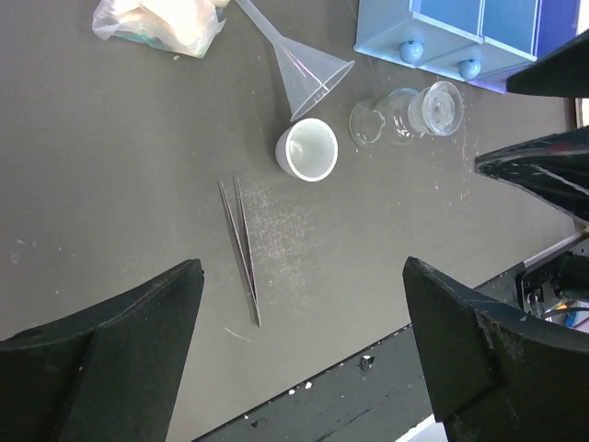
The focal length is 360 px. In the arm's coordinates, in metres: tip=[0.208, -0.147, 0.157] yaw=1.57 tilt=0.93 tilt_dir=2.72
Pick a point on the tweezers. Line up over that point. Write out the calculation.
Tweezers: at (244, 249)
Going straight down, the gripper lands at: (213, 238)
Error right in the image ~ 0.025 m
Error up in the image ~ -0.010 m
Image right, in the arm's axes = (cos(yaw), sin(yaw)) = (cos(1.57), sin(1.57)) = (0.001, 1.000)
Image up, in the arm's axes = (-sin(yaw), cos(yaw)) = (-1.000, 0.001)
Move = error right * image right + error up * image up = 0.025 * (0.001, 1.000) + (-0.010) * (-1.000, 0.001) = (0.010, 0.025) m
Goal = tip + move = (0.208, -0.147) + (0.010, 0.025) = (0.218, -0.122) m
Distance to move = sqrt(0.010**2 + 0.025**2) = 0.027 m
Lined up before the move (within 0.02 m)? 0.027 >= 0.02, so no
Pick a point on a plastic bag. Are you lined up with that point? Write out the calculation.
Plastic bag: at (182, 27)
Going straight down, the gripper lands at: (213, 238)
Error right in the image ~ -0.028 m
Error up in the image ~ 0.136 m
Image right, in the arm's axes = (cos(yaw), sin(yaw)) = (cos(1.57), sin(1.57)) = (0.001, 1.000)
Image up, in the arm's axes = (-sin(yaw), cos(yaw)) = (-1.000, 0.001)
Move = error right * image right + error up * image up = -0.028 * (0.001, 1.000) + 0.136 * (-1.000, 0.001) = (-0.136, -0.028) m
Goal = tip + move = (0.208, -0.147) + (-0.136, -0.028) = (0.072, -0.175) m
Distance to move = sqrt((-0.136)**2 + (-0.028)**2) = 0.139 m
Lined up (within 0.02 m)? 0.139 >= 0.02, so no
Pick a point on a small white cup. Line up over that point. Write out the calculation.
Small white cup: at (307, 146)
Going straight down, the gripper lands at: (213, 238)
Error right in the image ~ 0.072 m
Error up in the image ~ 0.072 m
Image right, in the arm's axes = (cos(yaw), sin(yaw)) = (cos(1.57), sin(1.57)) = (0.001, 1.000)
Image up, in the arm's axes = (-sin(yaw), cos(yaw)) = (-1.000, 0.001)
Move = error right * image right + error up * image up = 0.072 * (0.001, 1.000) + 0.072 * (-1.000, 0.001) = (-0.072, 0.072) m
Goal = tip + move = (0.208, -0.147) + (-0.072, 0.072) = (0.136, -0.075) m
Distance to move = sqrt((-0.072)**2 + 0.072**2) = 0.102 m
Lined up before the move (within 0.02 m)? 0.102 >= 0.02, so no
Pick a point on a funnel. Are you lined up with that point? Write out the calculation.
Funnel: at (311, 73)
Going straight down, the gripper lands at: (213, 238)
Error right in the image ~ 0.059 m
Error up in the image ~ 0.119 m
Image right, in the arm's axes = (cos(yaw), sin(yaw)) = (cos(1.57), sin(1.57)) = (0.001, 1.000)
Image up, in the arm's axes = (-sin(yaw), cos(yaw)) = (-1.000, 0.001)
Move = error right * image right + error up * image up = 0.059 * (0.001, 1.000) + 0.119 * (-1.000, 0.001) = (-0.119, 0.059) m
Goal = tip + move = (0.208, -0.147) + (-0.119, 0.059) = (0.089, -0.088) m
Distance to move = sqrt((-0.119)**2 + 0.059**2) = 0.133 m
Lined up (within 0.02 m)? 0.133 >= 0.02, so no
